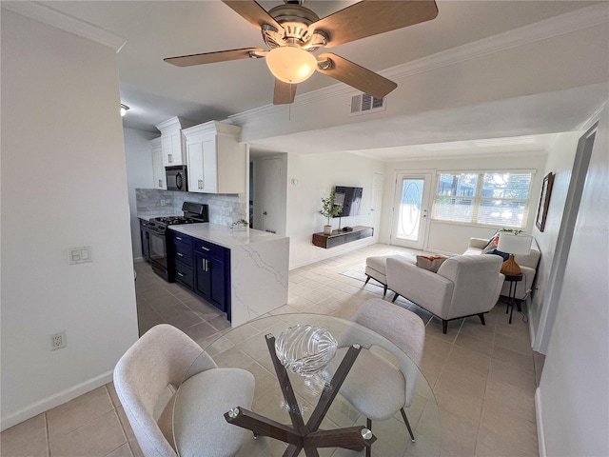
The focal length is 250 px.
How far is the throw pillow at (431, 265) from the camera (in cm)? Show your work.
Edge pixels: (416, 257), (446, 259)
True span ≈ 35.8 cm
Apparent span = √((446 − 416)² + (259 − 257)²) = 30 px
Distance = focal length × true span / apparent span = 250 × 35.8 / 30 = 298.3 cm
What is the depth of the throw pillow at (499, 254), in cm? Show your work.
Edge pixels: (487, 251), (508, 259)
True span ≈ 31.6 cm
Apparent span = √((508 − 487)² + (259 − 251)²) = 22 px
Distance = focal length × true span / apparent span = 250 × 31.6 / 22 = 359.1 cm
